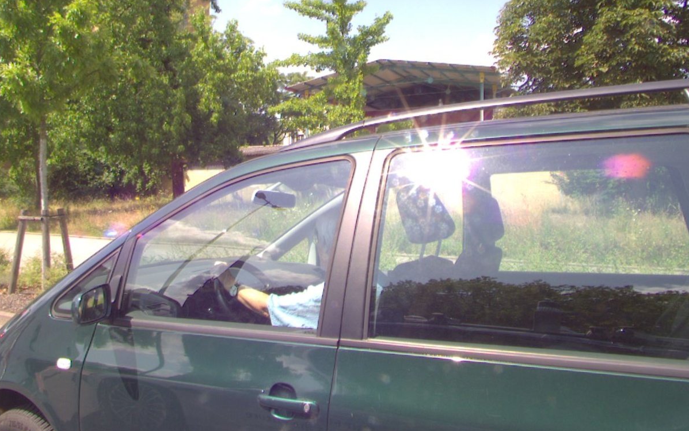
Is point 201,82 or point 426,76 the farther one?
point 426,76

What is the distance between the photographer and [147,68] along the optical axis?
855 centimetres

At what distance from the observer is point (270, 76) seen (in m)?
17.4

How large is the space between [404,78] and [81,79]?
43.3 m

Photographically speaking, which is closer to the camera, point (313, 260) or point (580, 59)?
point (313, 260)

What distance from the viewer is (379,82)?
1930 inches

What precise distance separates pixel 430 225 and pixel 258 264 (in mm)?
1764

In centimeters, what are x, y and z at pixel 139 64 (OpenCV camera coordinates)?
(-317, -223, 838)

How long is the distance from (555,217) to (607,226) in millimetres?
120

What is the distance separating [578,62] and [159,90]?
12.6m

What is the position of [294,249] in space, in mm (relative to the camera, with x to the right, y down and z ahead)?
(-318, 203, 3544)

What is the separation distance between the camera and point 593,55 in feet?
43.5

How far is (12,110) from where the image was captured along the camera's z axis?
716 centimetres

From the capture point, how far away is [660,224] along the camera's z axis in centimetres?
146

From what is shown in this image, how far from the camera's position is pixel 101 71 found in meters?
8.06

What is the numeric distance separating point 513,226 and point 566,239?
18 cm

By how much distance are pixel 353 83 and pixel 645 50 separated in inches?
288

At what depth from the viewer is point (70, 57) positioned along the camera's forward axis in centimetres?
679

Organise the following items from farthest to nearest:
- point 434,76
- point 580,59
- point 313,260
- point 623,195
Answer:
point 434,76
point 580,59
point 313,260
point 623,195

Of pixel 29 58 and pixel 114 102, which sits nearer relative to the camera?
pixel 29 58

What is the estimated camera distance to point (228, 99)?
2192 centimetres

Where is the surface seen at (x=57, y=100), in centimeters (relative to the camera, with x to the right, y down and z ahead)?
(-405, -155, 757)

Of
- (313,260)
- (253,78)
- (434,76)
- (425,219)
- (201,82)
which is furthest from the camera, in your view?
(434,76)
